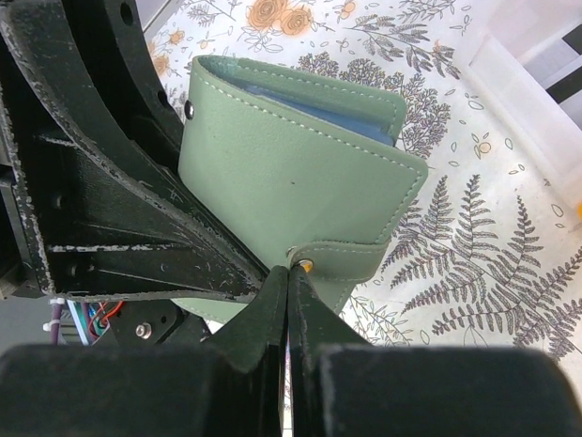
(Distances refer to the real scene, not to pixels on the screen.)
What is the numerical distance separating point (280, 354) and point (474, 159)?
23.6cm

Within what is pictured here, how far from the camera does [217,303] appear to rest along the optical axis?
17.6 centimetres

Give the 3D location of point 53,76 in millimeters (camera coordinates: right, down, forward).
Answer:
(-66, -39, 113)

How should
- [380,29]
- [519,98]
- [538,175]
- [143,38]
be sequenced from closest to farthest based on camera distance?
[143,38], [519,98], [538,175], [380,29]

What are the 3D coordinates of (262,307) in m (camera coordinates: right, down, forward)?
(-0.007, 0.022, 0.102)

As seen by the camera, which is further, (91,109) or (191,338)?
(191,338)

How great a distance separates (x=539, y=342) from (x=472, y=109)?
6.05 inches

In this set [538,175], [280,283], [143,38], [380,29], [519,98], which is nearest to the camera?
[280,283]

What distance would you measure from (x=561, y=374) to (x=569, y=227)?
9.58 inches

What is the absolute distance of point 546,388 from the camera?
3.2 cm

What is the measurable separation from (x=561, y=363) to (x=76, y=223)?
249mm

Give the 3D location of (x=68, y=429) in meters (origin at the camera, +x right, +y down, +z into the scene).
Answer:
(-0.017, 0.016, 0.030)

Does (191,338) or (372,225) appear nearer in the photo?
(372,225)

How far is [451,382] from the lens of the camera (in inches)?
1.25

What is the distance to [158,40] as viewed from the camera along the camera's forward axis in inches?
18.28

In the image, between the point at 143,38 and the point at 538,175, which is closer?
the point at 143,38

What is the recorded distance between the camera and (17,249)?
0.142m

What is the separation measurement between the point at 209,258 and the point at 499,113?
7.68 inches

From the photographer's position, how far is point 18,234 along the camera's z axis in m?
0.135

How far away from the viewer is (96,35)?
140 mm

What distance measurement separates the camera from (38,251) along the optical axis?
13.6cm

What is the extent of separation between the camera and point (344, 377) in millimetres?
32

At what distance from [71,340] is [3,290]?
1.016 ft
